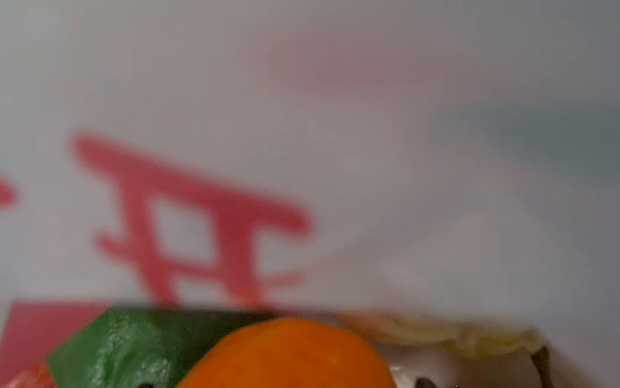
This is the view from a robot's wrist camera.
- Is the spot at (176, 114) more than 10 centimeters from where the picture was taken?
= yes
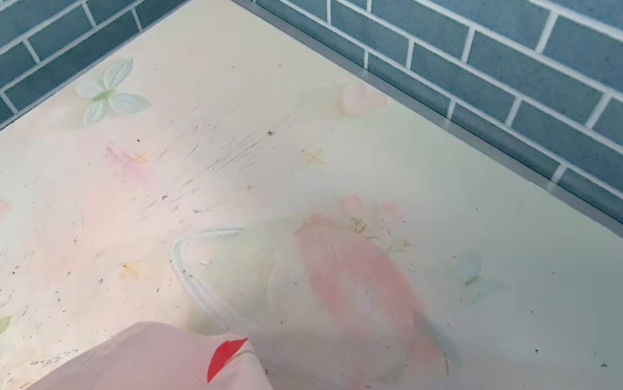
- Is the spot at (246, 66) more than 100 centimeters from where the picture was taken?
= no
